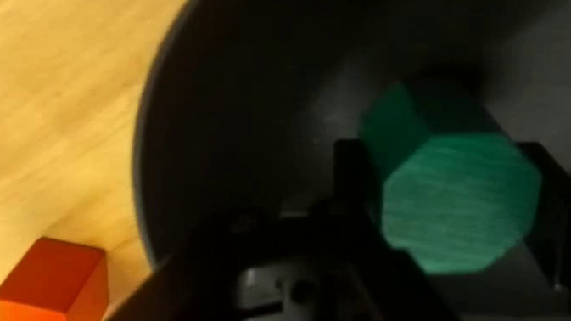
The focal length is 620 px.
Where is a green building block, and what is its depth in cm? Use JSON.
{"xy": [460, 201], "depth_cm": 13.9}
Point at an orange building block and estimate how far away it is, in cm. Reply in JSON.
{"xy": [49, 304], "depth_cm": 21.9}
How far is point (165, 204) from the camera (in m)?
0.145
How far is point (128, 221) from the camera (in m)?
0.234
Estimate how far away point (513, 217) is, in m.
0.142
